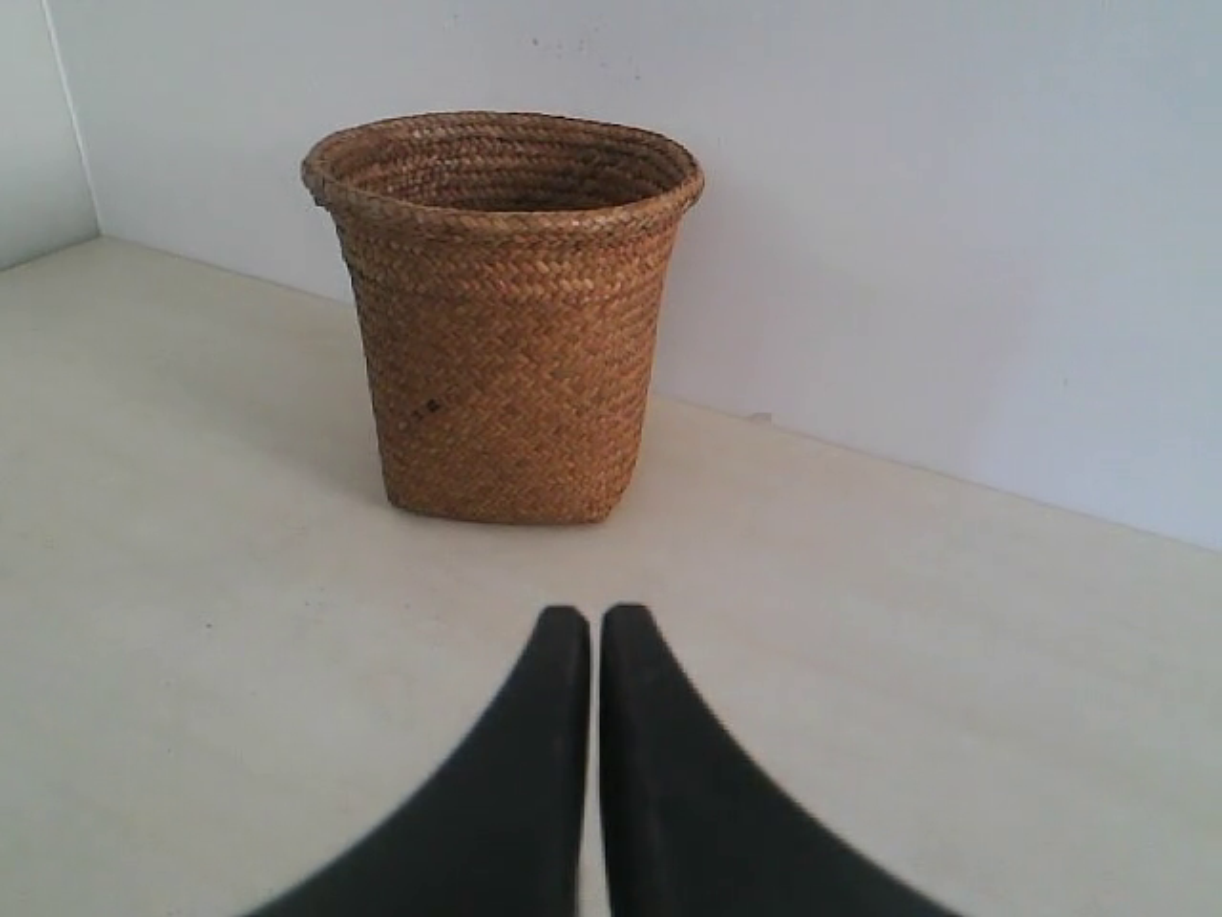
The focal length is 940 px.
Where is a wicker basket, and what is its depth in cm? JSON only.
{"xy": [506, 239], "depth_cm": 52.4}
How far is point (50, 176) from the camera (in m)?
1.047
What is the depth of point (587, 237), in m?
0.534
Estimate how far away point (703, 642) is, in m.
0.575
